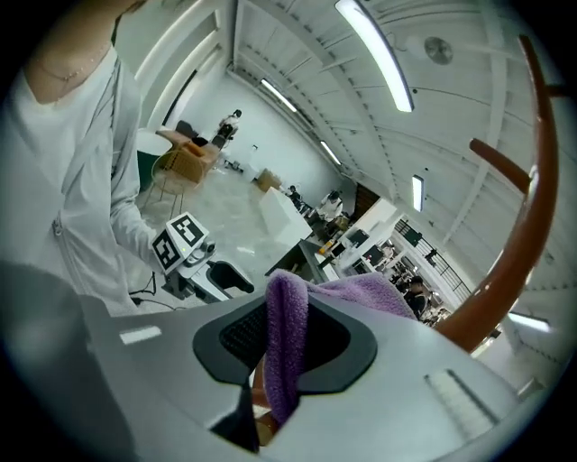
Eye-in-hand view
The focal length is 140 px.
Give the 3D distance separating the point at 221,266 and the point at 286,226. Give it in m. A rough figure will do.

~2.2m

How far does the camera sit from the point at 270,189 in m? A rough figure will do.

~3.3m

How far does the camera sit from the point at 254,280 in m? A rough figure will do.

~1.6m

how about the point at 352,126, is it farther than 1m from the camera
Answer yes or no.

yes

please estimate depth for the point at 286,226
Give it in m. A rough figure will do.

~2.4m

